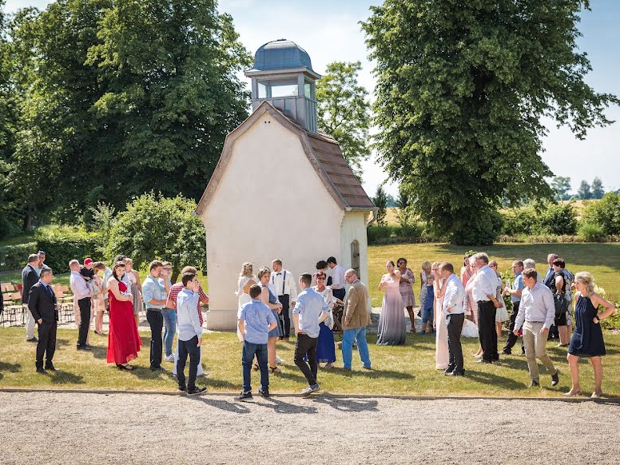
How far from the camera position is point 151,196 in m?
25.4

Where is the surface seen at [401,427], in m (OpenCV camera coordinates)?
(1.27, 2.71, 9.61)

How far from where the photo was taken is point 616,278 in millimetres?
28154

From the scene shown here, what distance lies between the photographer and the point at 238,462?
844 centimetres

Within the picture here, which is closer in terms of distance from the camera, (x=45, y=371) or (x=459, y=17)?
(x=45, y=371)

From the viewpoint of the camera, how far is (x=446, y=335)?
1339cm

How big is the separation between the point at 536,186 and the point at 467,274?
2210 cm

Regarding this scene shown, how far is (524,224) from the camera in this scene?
4508 cm

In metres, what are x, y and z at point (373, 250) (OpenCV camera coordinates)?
(3.86, 1.09, 42.01)

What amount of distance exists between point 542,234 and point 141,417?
3785cm

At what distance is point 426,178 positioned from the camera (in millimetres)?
36762

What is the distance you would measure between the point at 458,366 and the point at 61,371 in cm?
780

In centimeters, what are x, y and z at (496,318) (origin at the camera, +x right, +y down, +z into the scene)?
(434, 200, 1604)

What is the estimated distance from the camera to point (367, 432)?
9444 millimetres

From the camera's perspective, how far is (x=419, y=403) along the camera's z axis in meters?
10.9

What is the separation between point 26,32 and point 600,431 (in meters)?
39.0

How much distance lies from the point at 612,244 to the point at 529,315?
30.8m

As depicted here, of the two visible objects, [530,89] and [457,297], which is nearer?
[457,297]

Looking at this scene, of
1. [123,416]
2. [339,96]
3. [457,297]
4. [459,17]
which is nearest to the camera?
[123,416]

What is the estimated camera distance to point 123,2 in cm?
3646

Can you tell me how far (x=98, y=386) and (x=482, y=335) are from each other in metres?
7.45

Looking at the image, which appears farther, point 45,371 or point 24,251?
point 24,251

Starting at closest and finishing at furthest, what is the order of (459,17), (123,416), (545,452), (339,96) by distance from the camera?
1. (545,452)
2. (123,416)
3. (459,17)
4. (339,96)
